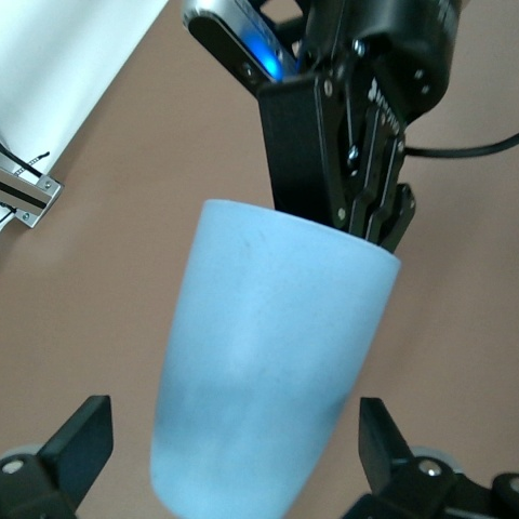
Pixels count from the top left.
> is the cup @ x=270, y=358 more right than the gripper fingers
Yes
